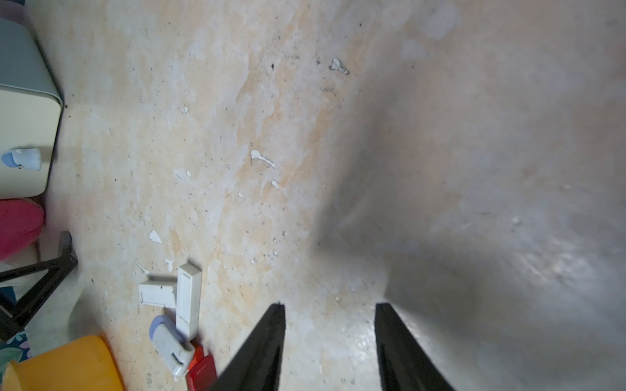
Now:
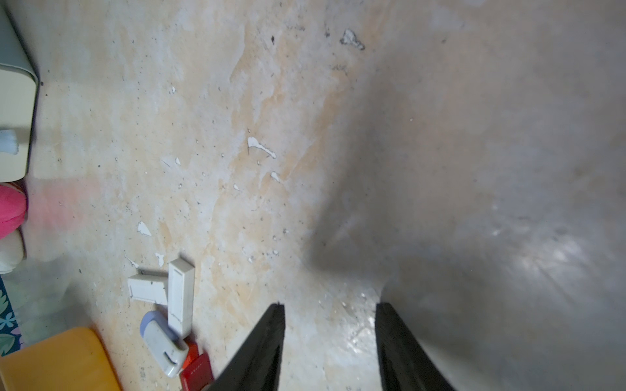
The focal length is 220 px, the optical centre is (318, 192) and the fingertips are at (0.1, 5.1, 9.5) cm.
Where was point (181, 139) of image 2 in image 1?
[192, 154]
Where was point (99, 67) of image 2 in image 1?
[120, 91]
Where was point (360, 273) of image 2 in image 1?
[351, 269]
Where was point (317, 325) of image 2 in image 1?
[314, 320]
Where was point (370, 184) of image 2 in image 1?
[357, 188]
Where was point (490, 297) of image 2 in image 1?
[462, 285]
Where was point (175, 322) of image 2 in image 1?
[182, 325]
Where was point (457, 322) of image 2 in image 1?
[436, 309]
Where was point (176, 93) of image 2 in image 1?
[188, 112]
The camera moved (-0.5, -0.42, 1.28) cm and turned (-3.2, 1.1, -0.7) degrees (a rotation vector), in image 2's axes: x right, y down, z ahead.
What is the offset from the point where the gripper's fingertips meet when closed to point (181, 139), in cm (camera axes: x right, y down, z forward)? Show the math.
Same point in image 1: (192, 154)
Lens distortion: small
Corrected for the turn = (192, 154) rotated by (3.2, -1.1, 0.7) degrees = (185, 139)
Parallax in x = 185 − 181 = 4 px, too small to triangulate
Estimated depth ≈ 14.4 cm
Right of the camera ≈ -9.0 cm
Down from the camera ≈ -3.2 cm
Offset = (right, down, depth) − fingertips = (-9.0, -3.2, 14.4) − (0.1, 5.1, 9.5) = (-9.1, -8.3, 4.9) cm
Between the fingers? no
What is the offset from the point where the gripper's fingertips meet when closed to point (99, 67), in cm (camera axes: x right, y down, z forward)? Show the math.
Same point in image 1: (120, 91)
Lens distortion: small
Corrected for the turn = (120, 91) rotated by (3.2, -1.1, 0.7) degrees = (108, 71)
Parallax in x = 108 − 99 = 9 px, too small to triangulate
Estimated depth ≈ 18.1 cm
Right of the camera ≈ -18.1 cm
Down from the camera ≈ -9.6 cm
Offset = (right, down, depth) − fingertips = (-18.1, -9.6, 18.1) − (0.1, 5.1, 9.5) = (-18.2, -14.7, 8.6) cm
Between the fingers? no
